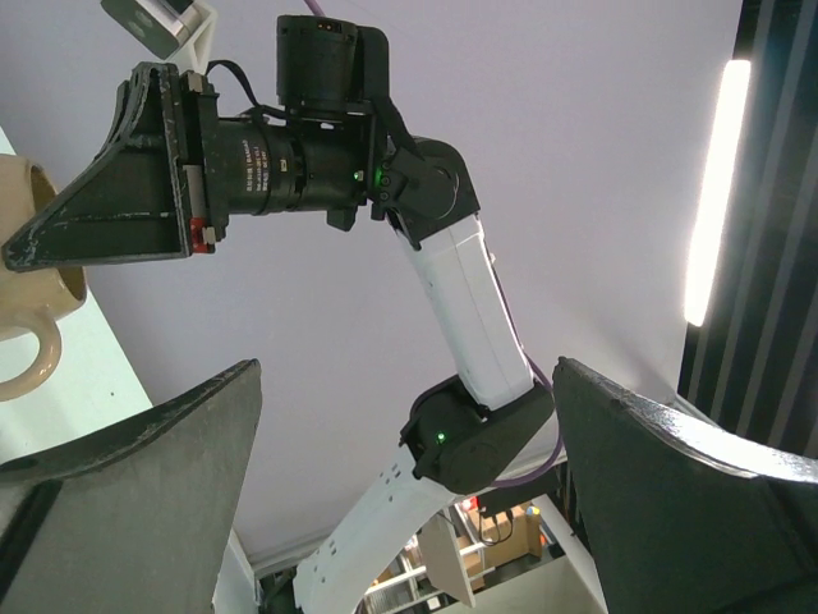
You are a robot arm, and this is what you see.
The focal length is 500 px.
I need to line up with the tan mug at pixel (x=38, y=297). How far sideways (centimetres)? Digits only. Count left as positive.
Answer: 19.2
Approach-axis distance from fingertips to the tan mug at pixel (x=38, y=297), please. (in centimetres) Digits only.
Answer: 8.8
